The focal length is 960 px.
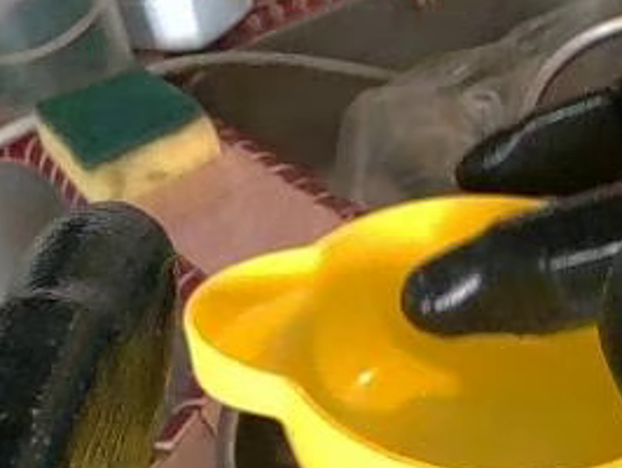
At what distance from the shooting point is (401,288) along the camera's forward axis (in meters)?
0.27

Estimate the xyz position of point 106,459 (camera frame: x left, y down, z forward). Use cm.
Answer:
(1.6, 1.8, 7.7)

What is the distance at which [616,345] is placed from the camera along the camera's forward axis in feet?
0.34

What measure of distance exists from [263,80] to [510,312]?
402 millimetres

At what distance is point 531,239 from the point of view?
0.767ft

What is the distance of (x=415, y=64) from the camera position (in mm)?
696

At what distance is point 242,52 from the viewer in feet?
1.95

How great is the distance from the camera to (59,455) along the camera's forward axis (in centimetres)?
6.6

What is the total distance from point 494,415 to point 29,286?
0.19 meters

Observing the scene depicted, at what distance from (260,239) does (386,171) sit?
0.22 meters

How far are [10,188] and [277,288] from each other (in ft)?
1.08

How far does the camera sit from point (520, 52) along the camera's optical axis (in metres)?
0.68

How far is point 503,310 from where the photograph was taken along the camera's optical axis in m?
0.24

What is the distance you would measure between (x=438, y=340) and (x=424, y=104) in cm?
38.2

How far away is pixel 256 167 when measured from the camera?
45.3 centimetres

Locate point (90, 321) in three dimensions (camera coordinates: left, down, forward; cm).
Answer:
(1.8, 0.7, 7.9)

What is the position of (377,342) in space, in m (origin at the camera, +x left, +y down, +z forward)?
(-0.019, 0.031, 0.272)
